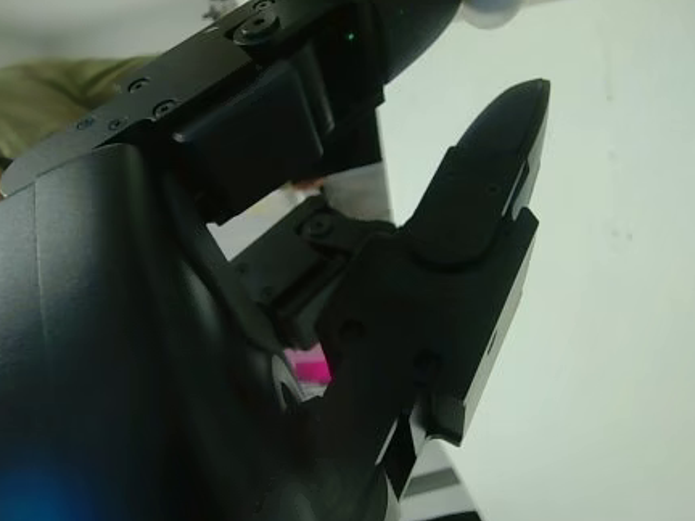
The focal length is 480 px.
<question>the depth at the spot at (633, 340)?</question>
<answer>264 mm</answer>
<question>Can you tell if the spot at (567, 491) is more than 600 mm away from the camera?</question>
<answer>no</answer>
<question>depth from camera for the spot at (520, 396)</question>
<answer>429 mm</answer>
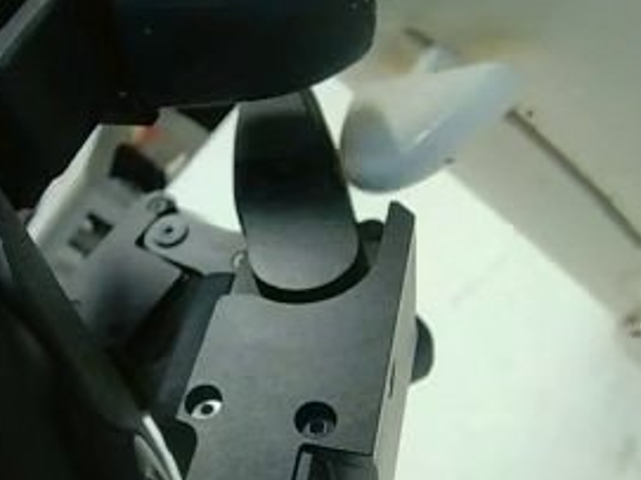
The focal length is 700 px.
<question>the depth at the spot at (528, 3)?</question>
<answer>103 mm</answer>
<question>Can you tell if the spot at (613, 242) is more than 400 mm away from the camera?</question>
<answer>no</answer>
<question>depth from camera for the spot at (426, 225)</question>
<answer>329 mm</answer>
